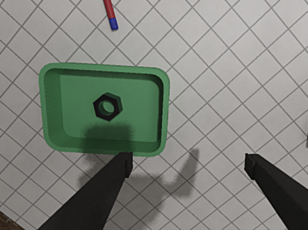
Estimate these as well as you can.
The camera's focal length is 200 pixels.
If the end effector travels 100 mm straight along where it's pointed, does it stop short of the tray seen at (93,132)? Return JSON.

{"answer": true}

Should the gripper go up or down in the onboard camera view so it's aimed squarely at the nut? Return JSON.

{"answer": "up"}

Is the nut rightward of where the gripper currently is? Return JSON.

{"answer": false}

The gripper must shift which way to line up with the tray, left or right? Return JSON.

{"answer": "left"}

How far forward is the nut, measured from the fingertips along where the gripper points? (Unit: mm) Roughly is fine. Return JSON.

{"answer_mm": 126}

